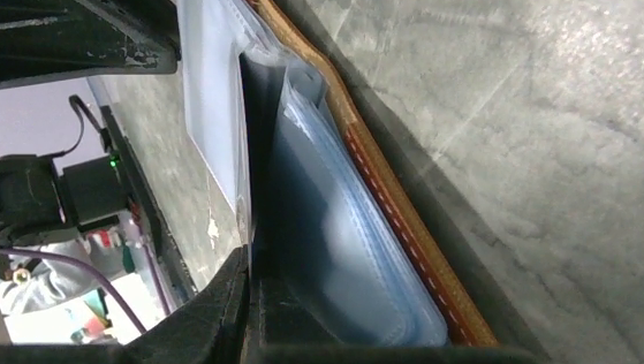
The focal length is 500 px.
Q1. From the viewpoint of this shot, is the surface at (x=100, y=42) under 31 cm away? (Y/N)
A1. Y

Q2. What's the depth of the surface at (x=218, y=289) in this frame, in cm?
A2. 10.5 cm

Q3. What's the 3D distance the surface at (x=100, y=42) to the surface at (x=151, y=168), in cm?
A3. 25.0 cm

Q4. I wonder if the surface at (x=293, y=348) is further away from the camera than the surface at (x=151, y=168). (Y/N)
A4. N

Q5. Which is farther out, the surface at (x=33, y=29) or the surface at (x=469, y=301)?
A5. The surface at (x=33, y=29)

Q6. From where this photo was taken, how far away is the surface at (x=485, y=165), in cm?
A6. 8.1 cm

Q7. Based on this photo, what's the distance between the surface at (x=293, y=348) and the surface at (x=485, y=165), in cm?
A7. 5.7 cm

